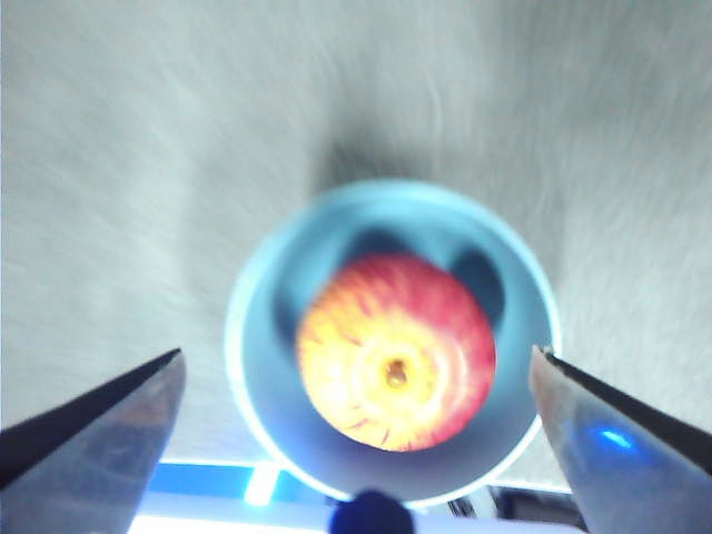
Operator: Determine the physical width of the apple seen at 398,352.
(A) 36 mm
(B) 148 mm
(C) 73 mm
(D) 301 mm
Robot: C
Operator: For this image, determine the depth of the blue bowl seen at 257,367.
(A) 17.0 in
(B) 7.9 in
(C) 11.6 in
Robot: B
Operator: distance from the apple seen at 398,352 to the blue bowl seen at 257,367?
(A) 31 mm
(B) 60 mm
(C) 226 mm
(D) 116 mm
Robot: B
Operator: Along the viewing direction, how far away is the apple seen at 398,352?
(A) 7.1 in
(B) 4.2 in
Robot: A
